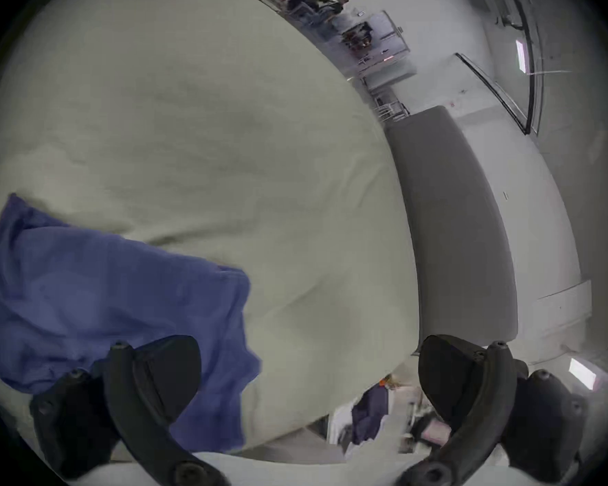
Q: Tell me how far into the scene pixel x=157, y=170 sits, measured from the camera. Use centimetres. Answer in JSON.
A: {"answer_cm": 17.1}
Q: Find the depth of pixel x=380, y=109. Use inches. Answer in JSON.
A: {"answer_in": 184.1}
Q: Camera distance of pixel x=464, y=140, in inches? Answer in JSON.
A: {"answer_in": 31.3}
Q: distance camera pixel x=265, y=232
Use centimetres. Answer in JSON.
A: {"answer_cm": 27.7}
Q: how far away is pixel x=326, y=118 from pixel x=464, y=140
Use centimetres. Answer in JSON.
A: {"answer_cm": 95.5}
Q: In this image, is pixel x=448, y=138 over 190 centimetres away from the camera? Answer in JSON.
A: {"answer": false}
